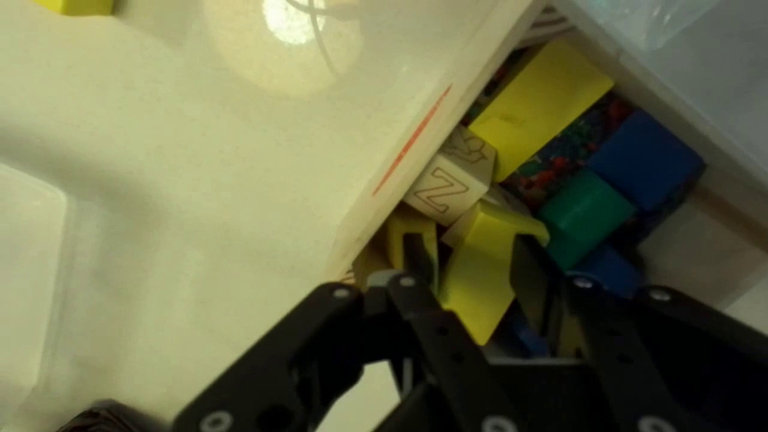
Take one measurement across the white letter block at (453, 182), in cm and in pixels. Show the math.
Real span ≈ 3.9 cm
Endpoints: (428, 217), (484, 141)
Apparent span = sqrt((484 - 428)^2 + (217 - 141)^2) = 94 px
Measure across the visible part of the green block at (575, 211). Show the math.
Real span ≈ 2.7 cm
Endpoints: (559, 192), (601, 241)
Apparent span = sqrt((601 - 559)^2 + (241 - 192)^2) = 65 px
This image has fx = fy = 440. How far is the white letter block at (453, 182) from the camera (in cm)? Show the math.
Depth = focal length * real span / apparent span = 440 * 3.9 / 94 = 18.3 cm
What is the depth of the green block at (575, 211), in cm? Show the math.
Depth = focal length * real span / apparent span = 440 * 2.7 / 65 = 18.3 cm
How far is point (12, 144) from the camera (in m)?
0.217
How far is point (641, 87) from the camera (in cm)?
17.1
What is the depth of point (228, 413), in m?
0.079
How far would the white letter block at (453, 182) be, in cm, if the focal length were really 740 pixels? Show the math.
Depth = focal length * real span / apparent span = 740 * 3.9 / 94 = 30.7 cm
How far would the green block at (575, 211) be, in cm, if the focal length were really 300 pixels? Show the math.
Depth = focal length * real span / apparent span = 300 * 2.7 / 65 = 12.5 cm
